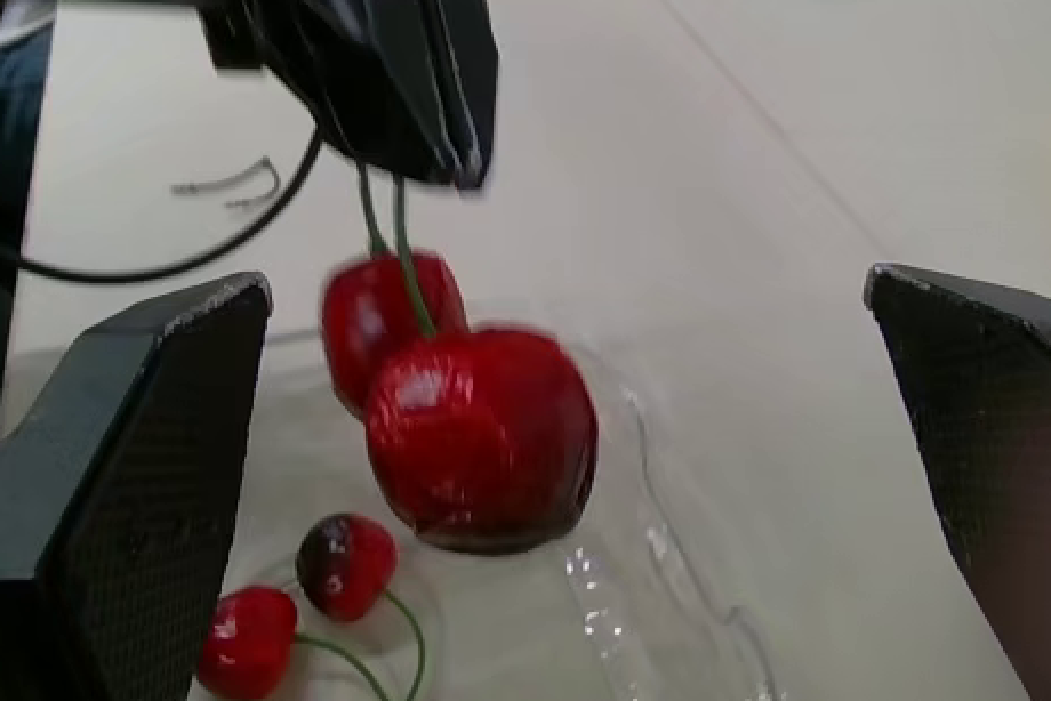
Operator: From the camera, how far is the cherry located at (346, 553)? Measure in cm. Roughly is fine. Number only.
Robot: 29
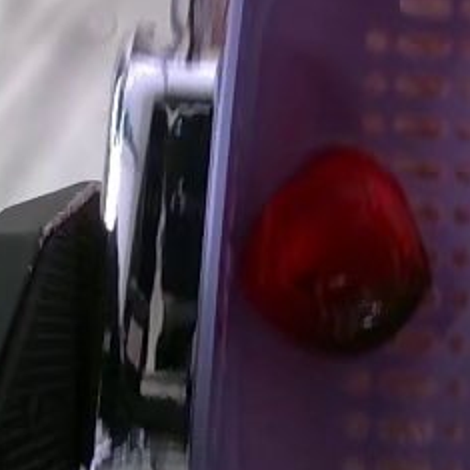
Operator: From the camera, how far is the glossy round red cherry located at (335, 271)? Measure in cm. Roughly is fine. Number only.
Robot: 12
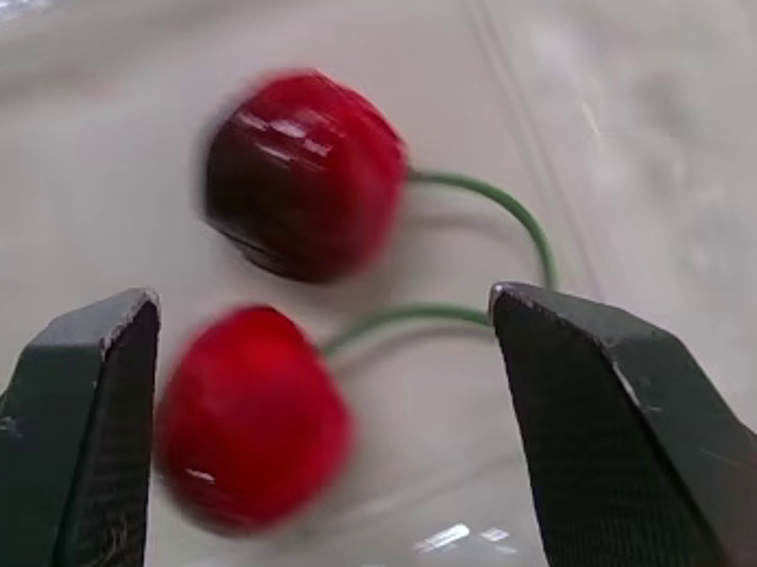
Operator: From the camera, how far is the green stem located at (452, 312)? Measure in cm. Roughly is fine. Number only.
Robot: 14
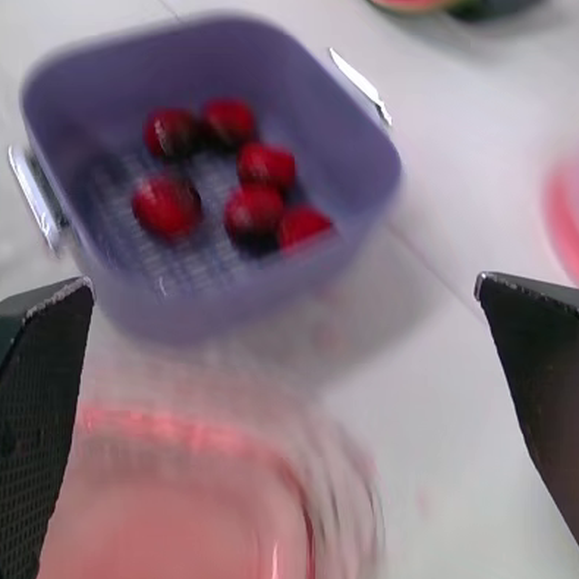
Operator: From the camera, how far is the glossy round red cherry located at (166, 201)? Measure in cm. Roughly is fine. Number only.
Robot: 28
